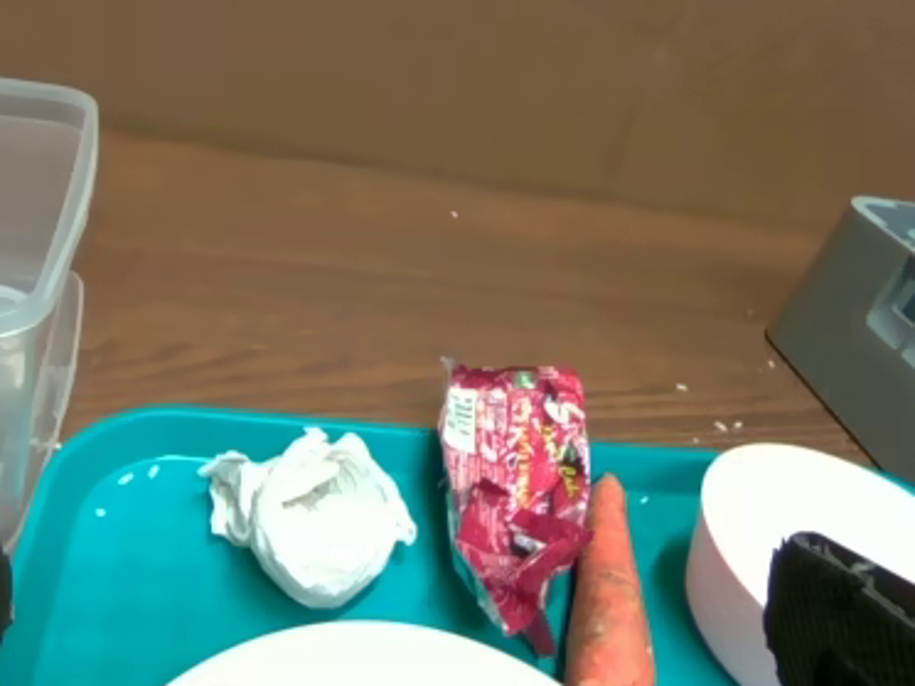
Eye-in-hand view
<question>If the white tissue gets towed away from the middle of the image, which side goes last, right or left?</question>
<answer>right</answer>
<question>If the white tissue were pushed straight toward the red crinkled snack wrapper, which way would it move from the camera's view, right or left?</question>
<answer>right</answer>
